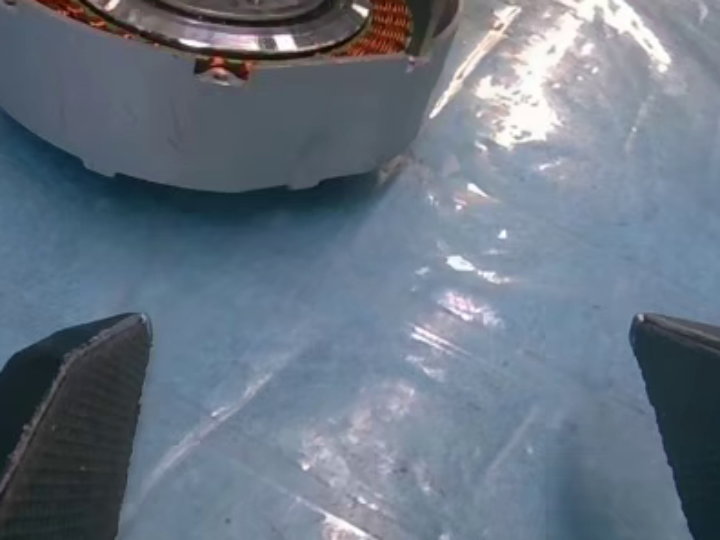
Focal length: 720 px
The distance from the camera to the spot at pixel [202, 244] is 127 mm.
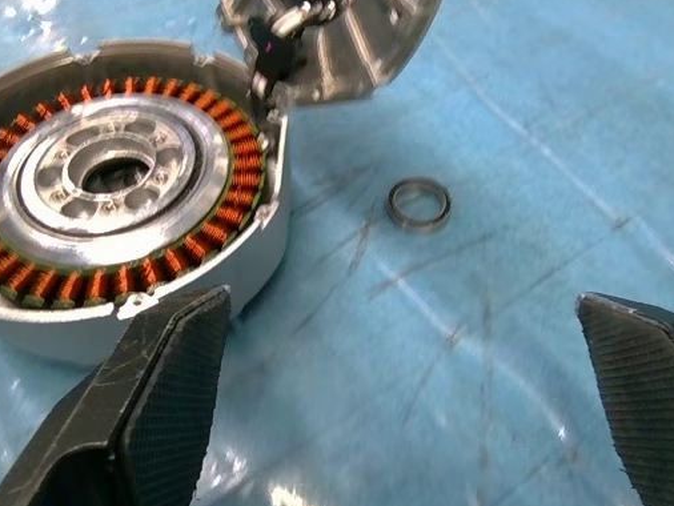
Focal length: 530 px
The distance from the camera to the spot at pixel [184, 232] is 125 mm.
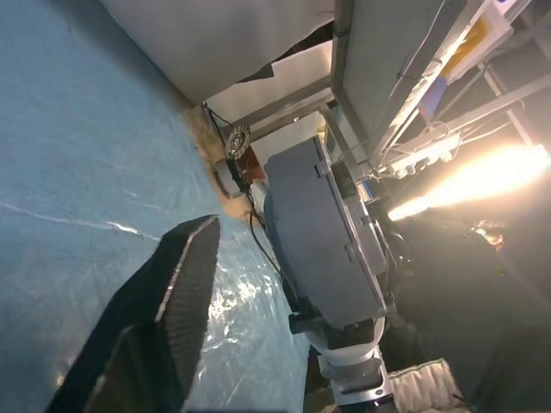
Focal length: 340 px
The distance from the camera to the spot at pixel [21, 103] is 240 mm.
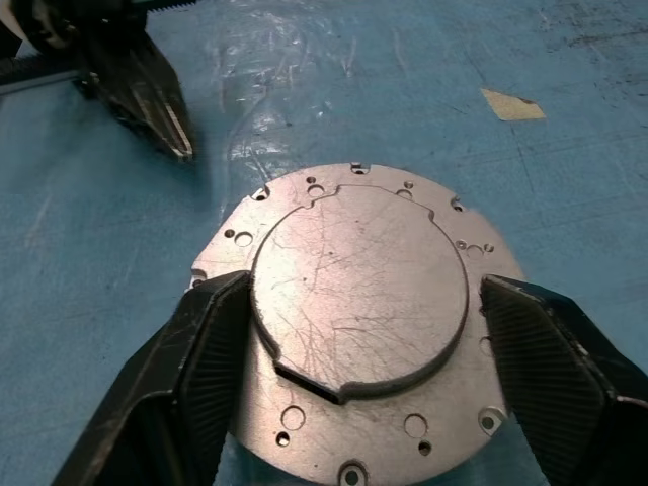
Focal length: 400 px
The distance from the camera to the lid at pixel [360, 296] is 94 mm.
